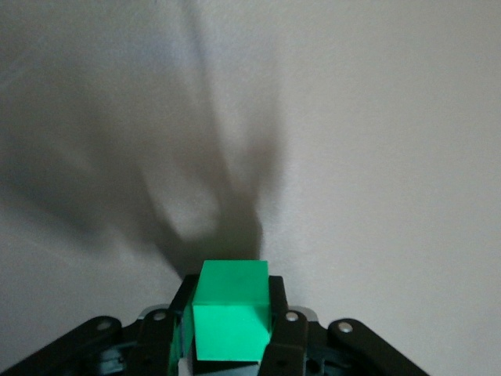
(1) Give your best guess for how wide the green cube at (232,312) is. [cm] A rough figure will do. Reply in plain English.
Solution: The real width of the green cube at (232,312) is roughly 3 centimeters.
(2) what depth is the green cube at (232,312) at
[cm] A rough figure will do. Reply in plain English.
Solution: From the lens, the green cube at (232,312) is about 13 centimeters away.
